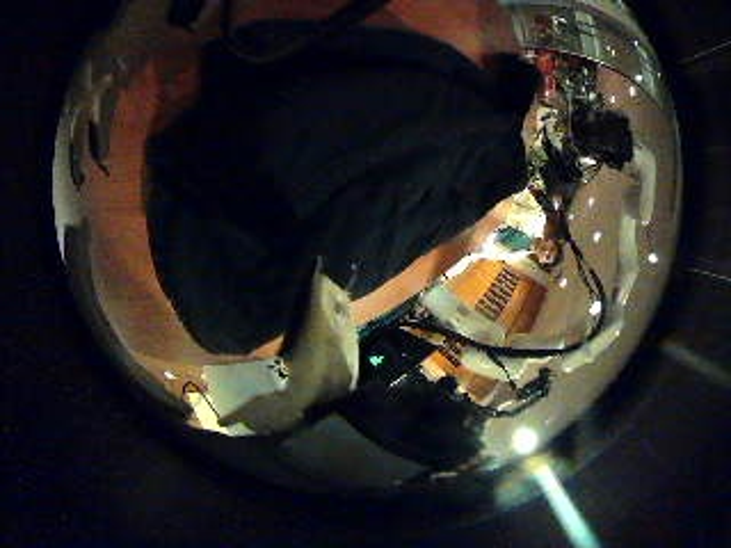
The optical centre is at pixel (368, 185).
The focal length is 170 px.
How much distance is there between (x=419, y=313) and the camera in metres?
0.527

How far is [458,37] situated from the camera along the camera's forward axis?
135mm

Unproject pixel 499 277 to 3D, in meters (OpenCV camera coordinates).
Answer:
(3.799, 2.686, 3.830)

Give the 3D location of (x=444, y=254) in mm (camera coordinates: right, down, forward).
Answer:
(152, 139, 314)

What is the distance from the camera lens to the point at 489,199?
0.266 meters

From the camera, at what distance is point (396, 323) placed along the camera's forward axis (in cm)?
50.5

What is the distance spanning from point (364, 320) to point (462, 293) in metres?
5.860

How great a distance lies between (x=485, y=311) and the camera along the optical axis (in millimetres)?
3666

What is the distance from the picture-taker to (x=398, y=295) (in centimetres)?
26.7

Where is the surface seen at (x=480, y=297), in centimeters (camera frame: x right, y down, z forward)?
(334.0, 335.4, 392.5)

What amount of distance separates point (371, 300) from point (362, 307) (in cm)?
1.6

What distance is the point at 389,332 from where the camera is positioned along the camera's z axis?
0.501 meters

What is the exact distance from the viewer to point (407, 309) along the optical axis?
19.78 inches

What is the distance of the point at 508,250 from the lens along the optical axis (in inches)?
40.11

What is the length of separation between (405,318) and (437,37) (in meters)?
0.766
